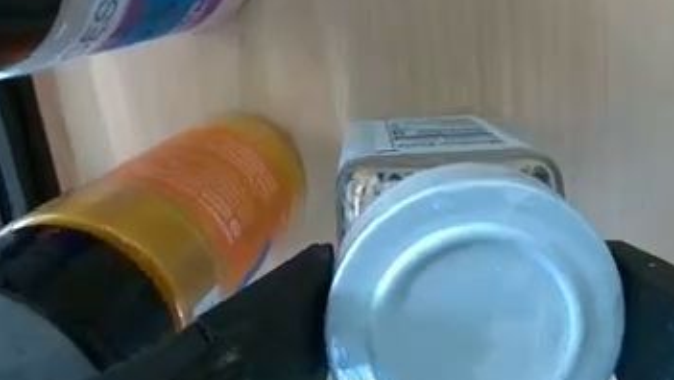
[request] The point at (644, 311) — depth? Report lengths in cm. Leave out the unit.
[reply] 8.6
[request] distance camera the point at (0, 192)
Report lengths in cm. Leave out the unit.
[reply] 27.2
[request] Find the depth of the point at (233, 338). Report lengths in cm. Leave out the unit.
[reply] 7.2
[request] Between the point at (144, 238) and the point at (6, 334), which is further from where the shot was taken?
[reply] point at (144, 238)
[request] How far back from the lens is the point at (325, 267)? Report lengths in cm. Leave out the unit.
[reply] 9.5
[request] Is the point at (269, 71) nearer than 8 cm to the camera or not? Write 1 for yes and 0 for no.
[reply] 0
